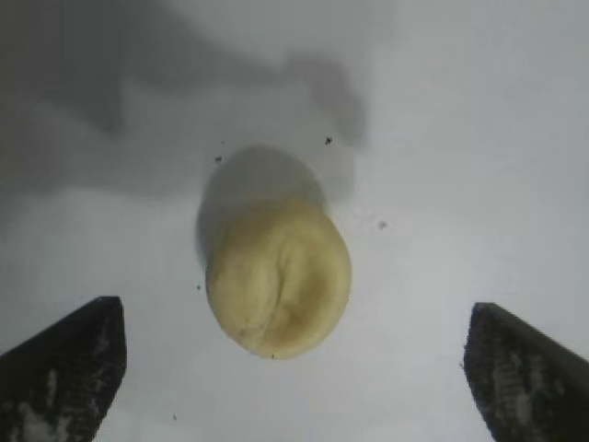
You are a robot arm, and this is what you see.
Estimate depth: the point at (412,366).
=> Roughly 219 mm from the viewpoint.
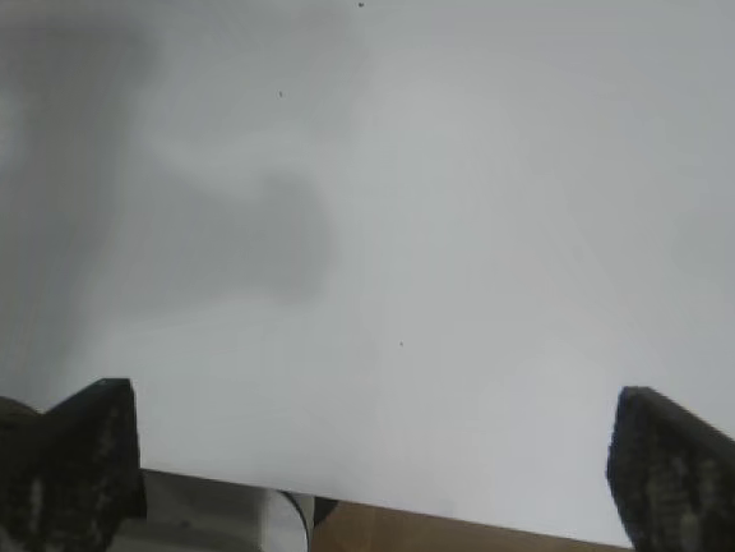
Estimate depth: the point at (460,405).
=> Roughly 342 mm from the viewpoint.
